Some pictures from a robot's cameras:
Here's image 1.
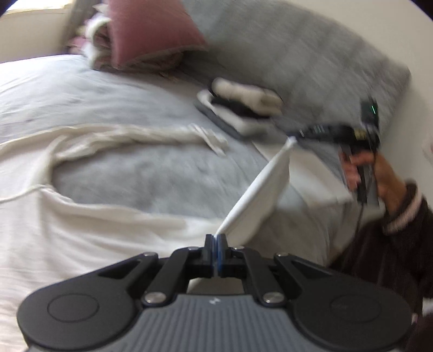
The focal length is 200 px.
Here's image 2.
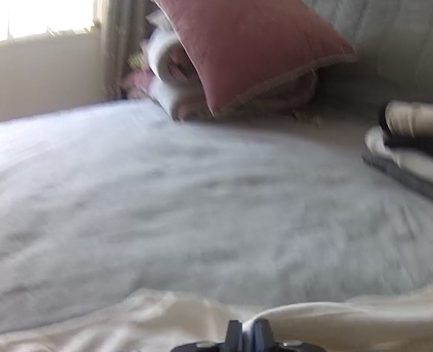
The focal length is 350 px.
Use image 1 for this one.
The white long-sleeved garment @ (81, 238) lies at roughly 0.164 m from the camera.
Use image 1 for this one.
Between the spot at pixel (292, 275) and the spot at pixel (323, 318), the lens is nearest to the spot at pixel (323, 318).
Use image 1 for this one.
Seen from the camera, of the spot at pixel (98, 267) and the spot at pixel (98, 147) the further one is the spot at pixel (98, 147).
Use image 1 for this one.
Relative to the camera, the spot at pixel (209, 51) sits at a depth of 0.854 m.
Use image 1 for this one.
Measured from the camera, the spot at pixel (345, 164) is 0.302 m away.
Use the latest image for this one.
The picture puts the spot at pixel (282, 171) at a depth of 0.556 m.
